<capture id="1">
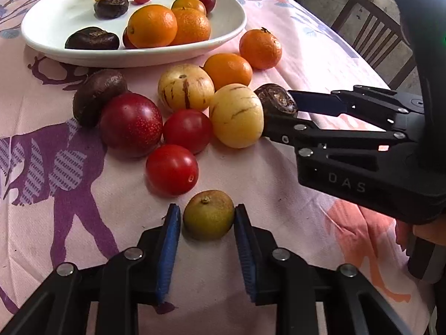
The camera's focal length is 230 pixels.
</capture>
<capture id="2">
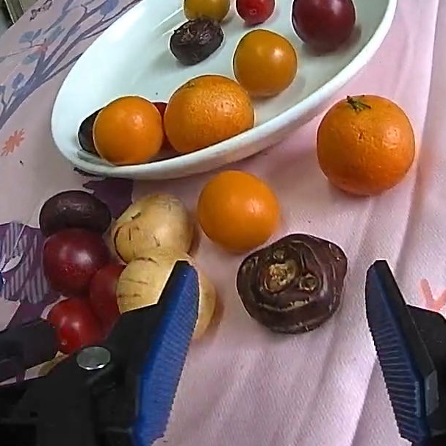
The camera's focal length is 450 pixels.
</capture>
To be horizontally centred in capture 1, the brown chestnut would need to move right.
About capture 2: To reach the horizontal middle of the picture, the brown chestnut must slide left.
